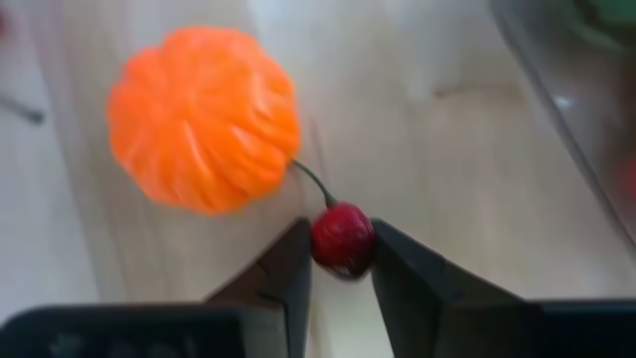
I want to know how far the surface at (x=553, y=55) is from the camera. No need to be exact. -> 0.12 metres.
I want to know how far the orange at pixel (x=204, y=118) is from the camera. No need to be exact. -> 0.08 metres.
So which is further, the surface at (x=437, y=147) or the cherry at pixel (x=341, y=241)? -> The surface at (x=437, y=147).
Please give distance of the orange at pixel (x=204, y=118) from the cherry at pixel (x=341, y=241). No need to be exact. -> 0.05 metres.
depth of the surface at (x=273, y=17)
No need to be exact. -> 0.12 metres.
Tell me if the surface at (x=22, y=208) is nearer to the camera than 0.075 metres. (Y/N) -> N.
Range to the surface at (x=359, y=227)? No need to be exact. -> 0.09 metres.
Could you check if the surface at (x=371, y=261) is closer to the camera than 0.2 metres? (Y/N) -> Y.
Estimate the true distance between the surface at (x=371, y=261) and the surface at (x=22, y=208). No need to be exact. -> 0.12 metres.
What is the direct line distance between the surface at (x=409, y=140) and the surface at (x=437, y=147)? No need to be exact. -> 0.01 metres.
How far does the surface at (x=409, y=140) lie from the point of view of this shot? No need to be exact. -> 0.12 metres.
